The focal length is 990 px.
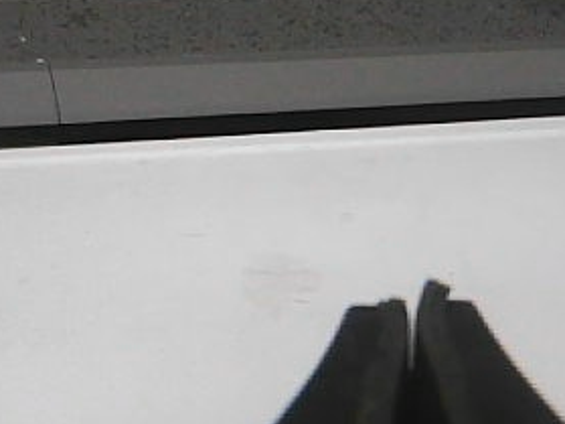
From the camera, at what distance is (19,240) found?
53.7 cm

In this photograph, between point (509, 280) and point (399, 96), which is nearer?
point (509, 280)

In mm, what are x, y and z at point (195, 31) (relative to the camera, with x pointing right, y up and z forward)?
(-48, 100, 554)

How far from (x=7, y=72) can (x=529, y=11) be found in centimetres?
29.7

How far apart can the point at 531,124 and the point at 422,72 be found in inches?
2.99

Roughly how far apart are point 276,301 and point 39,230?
0.14 m

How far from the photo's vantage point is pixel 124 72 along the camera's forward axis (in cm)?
58.3

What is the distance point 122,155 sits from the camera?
593 mm

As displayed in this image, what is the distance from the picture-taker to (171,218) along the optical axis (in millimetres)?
545

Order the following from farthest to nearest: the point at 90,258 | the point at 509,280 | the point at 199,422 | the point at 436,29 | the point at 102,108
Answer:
the point at 102,108
the point at 436,29
the point at 90,258
the point at 509,280
the point at 199,422

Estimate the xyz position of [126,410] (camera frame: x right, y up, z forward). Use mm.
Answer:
(-65, -84, 443)

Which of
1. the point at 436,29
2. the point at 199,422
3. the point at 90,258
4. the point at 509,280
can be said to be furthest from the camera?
the point at 436,29

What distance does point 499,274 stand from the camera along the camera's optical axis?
49.5 centimetres

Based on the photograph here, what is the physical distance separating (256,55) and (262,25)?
2.6 cm

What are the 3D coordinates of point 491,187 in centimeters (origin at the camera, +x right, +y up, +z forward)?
(11.7, 1.3, 55.1)

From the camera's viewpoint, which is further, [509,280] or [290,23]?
[290,23]

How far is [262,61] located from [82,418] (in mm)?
235

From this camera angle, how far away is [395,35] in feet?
1.83

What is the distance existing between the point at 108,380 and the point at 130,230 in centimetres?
10.3

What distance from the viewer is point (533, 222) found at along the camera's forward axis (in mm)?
525

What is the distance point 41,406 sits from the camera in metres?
0.45

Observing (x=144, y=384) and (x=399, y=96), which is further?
(x=399, y=96)

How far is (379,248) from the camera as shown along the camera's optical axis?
0.52 metres
